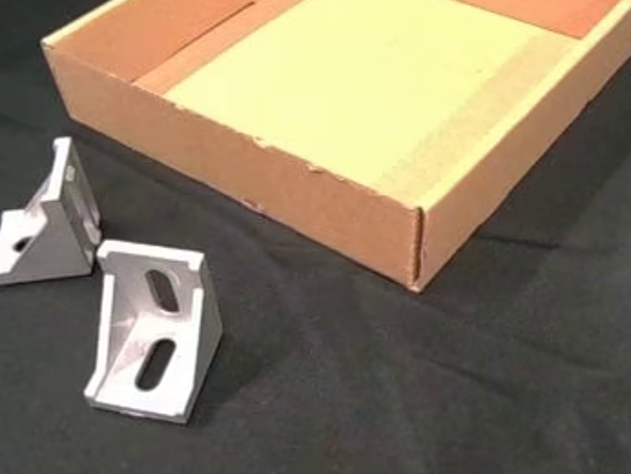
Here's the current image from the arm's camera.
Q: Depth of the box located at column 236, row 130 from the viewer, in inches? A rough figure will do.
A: It's 11 in away.
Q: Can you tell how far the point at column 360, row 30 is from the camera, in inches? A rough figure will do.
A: Depth: 16 in.
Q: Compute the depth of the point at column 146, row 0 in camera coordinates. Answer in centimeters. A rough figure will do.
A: About 36 cm from the camera.
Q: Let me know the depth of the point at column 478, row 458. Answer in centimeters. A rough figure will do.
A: Estimated at 22 cm.
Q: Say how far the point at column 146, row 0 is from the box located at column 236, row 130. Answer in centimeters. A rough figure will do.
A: Around 13 cm.
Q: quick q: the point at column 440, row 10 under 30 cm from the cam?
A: No.
